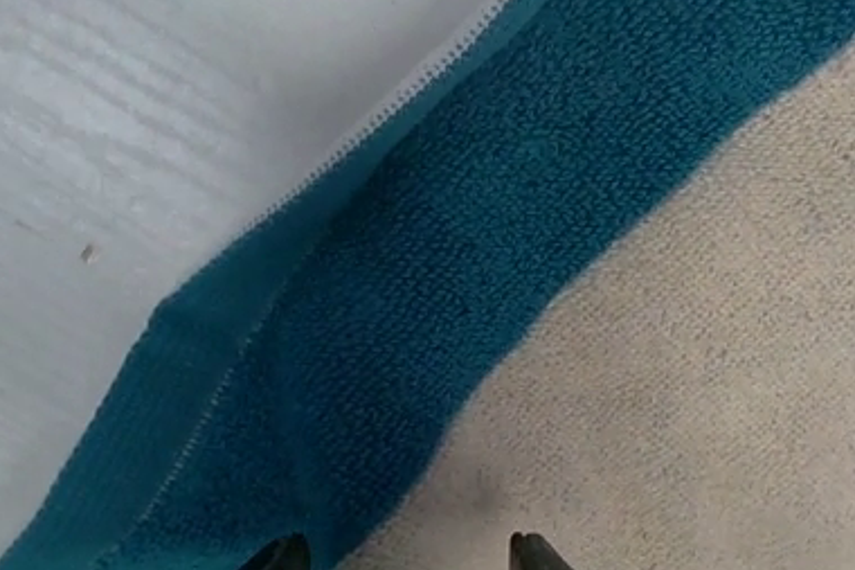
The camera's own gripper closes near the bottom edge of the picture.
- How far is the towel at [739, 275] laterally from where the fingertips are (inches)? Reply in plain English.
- Around 2.2 in right.
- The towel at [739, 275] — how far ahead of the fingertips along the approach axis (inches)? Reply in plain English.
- 1.4 in from the fingertips.
